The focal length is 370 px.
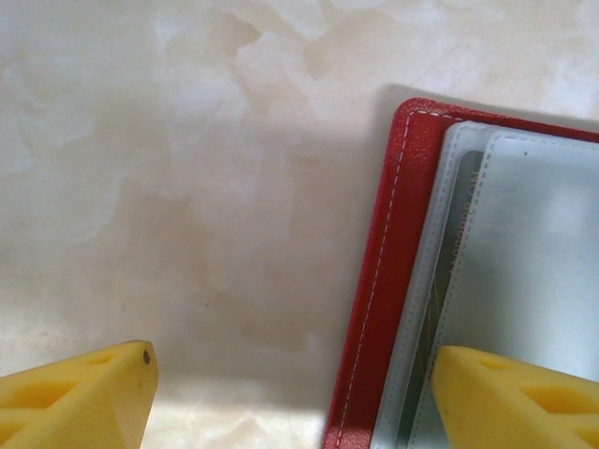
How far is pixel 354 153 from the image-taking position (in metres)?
0.096

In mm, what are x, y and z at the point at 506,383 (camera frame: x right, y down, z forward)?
(41, 30, 69)

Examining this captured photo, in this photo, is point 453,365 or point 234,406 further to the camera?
point 234,406

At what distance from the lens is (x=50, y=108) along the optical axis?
0.097 metres

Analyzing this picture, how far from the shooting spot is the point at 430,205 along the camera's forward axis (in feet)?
0.302

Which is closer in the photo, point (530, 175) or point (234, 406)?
point (530, 175)

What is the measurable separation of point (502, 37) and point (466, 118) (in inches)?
0.86

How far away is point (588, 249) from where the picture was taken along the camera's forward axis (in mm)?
88

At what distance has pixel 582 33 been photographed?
0.296 ft

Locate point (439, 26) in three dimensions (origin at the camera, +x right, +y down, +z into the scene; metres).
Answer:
(0.037, -0.050, 0.091)

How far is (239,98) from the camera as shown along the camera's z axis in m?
0.095

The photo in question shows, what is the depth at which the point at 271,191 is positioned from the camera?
0.320 ft

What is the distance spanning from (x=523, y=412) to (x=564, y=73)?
0.268 ft

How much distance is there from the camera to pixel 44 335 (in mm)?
105

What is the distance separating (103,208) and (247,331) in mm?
52

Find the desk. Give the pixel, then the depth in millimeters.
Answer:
(141, 187), 98 millimeters

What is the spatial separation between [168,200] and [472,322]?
0.278 ft
